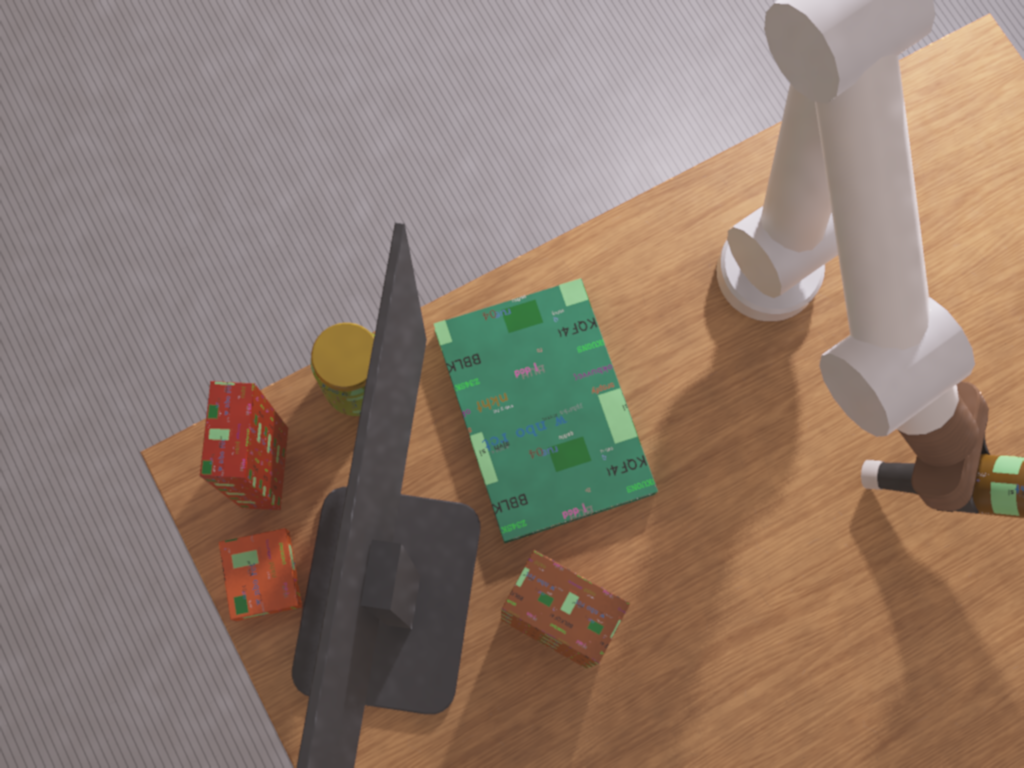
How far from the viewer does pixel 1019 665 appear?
4.248 feet

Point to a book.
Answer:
(544, 410)

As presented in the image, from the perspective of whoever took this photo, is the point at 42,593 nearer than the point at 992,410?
No

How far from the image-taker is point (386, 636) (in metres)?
1.28

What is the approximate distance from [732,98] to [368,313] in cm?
76.4

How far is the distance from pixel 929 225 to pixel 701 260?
265 mm

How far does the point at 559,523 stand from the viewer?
132.1cm

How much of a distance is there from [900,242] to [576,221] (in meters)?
1.22

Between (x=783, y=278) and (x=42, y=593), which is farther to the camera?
(x=42, y=593)

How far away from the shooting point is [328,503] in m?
1.32

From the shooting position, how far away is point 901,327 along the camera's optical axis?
102.6cm

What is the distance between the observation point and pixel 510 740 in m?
1.27

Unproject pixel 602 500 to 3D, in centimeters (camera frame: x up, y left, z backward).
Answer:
(-12.3, -9.5, -131.0)

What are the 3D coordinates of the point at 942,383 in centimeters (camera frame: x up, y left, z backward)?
(0.0, -36.2, -104.6)

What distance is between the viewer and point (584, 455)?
52.02 inches

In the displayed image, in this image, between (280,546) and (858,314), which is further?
(280,546)

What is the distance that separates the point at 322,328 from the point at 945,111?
3.596 ft

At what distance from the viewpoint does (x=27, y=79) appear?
2241 mm
